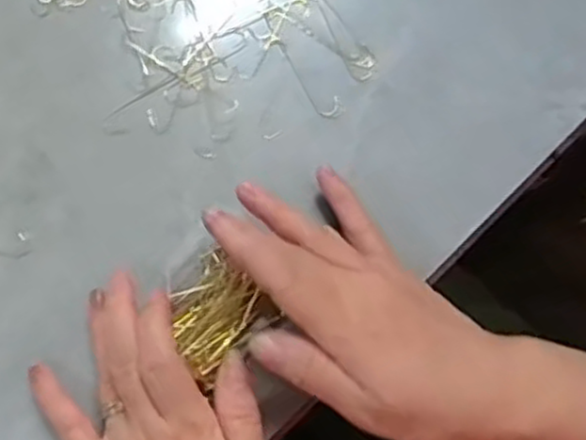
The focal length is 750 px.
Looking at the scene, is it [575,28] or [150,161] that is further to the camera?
[575,28]

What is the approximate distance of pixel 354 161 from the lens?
16.86 inches

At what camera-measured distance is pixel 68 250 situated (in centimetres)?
40.4

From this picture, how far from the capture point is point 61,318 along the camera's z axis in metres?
0.394

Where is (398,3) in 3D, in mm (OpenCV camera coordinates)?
(64, -132, 457)

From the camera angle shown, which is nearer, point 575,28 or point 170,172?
point 170,172

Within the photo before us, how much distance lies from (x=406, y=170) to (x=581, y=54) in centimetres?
13.2

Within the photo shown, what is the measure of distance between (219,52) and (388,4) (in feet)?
0.353

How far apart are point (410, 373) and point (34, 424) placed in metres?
0.192

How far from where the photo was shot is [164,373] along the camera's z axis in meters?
0.352

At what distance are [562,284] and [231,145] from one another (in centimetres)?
38.9

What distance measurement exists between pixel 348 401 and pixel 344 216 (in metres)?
0.098

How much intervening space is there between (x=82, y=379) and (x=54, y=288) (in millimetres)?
50

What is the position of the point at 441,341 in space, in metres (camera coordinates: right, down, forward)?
(0.068, 0.056, 0.362)

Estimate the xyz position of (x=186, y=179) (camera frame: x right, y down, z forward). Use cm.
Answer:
(-6.0, -2.3, 41.8)

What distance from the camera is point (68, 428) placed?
373 mm

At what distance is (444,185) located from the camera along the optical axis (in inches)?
16.75

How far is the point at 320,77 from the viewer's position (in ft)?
1.446

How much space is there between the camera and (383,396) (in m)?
0.343

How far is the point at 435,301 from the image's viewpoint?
381mm
